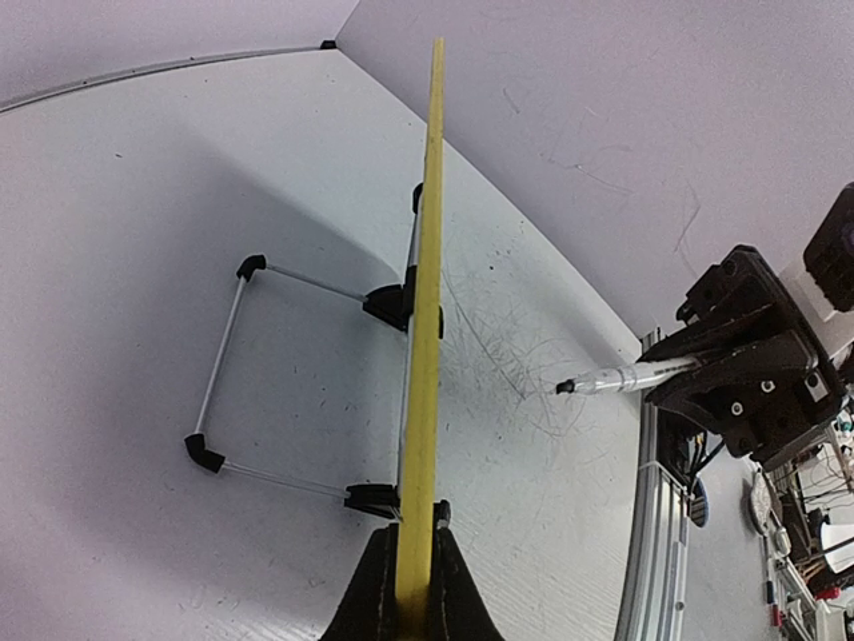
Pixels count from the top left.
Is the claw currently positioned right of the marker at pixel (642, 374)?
no

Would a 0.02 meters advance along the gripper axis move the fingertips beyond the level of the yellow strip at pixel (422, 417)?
yes

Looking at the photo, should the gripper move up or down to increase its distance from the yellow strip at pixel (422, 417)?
down

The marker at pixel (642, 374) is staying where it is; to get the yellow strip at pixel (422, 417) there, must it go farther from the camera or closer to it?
farther

